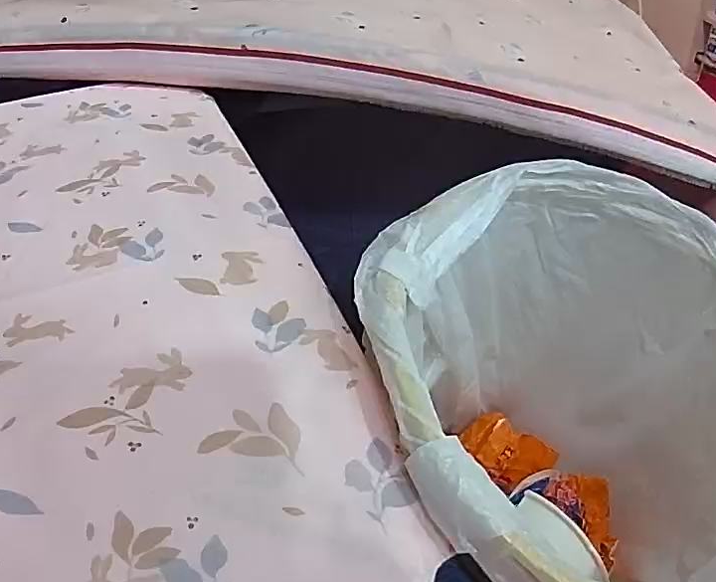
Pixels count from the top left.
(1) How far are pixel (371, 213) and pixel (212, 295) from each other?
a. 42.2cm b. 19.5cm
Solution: a. 42.2cm
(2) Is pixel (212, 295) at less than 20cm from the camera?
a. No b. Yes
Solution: a. No
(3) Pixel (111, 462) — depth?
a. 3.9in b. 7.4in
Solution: b. 7.4in
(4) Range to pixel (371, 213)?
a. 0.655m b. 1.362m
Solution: a. 0.655m
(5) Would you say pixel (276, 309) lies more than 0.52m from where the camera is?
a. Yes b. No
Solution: b. No
